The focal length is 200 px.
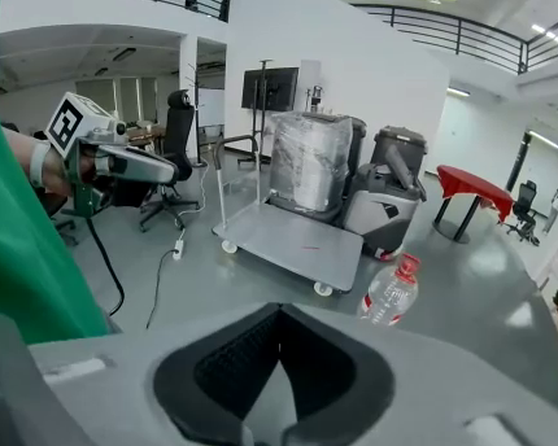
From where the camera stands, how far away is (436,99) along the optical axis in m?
1.766

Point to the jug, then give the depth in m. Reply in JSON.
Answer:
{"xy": [388, 292], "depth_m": 0.893}

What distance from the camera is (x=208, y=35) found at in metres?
2.583

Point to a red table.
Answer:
[473, 188]

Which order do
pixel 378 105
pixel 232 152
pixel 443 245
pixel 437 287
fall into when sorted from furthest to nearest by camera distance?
pixel 232 152, pixel 378 105, pixel 443 245, pixel 437 287

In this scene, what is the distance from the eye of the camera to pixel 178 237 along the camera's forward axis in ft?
5.328

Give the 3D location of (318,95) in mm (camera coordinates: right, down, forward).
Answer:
(369, -1177, 1577)

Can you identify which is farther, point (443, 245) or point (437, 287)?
point (443, 245)

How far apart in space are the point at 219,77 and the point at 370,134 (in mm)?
5291

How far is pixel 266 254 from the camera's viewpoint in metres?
1.302

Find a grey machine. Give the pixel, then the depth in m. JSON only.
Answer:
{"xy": [388, 191], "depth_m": 1.305}

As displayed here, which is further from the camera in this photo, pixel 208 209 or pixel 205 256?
pixel 208 209

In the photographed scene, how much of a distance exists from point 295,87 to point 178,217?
7.775 feet

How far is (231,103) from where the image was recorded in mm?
3587

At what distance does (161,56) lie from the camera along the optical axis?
354.0 cm

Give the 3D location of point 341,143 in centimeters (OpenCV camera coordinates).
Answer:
(52.9, -66.1, 151.4)

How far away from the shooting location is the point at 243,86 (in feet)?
9.839

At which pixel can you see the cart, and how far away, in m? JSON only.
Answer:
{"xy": [292, 232], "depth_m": 1.538}

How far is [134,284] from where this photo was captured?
3.819 ft

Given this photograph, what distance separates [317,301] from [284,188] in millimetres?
1042

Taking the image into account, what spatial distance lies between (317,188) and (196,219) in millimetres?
1205
